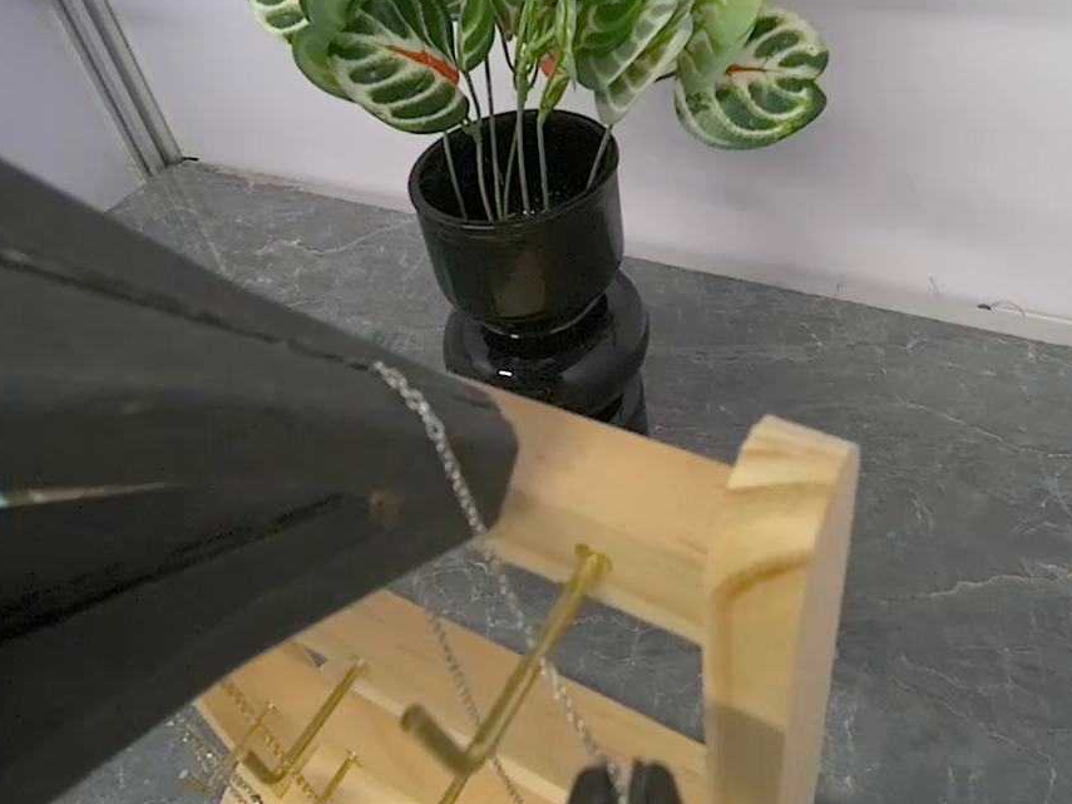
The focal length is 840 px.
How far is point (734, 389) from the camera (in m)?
0.509
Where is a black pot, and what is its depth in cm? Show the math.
Position in the image: (551, 314)
Endpoints: (446, 295), (620, 265)
Size in the image = √((620 − 446)² + (295 − 265)²) = 177 px
True size ≈ 7.7 cm
Distance from the camera = focal length × true size / size in the image = 840 × 7.7 / 177 = 36.5 cm
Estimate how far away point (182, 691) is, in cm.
8.8
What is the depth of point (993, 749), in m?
0.349
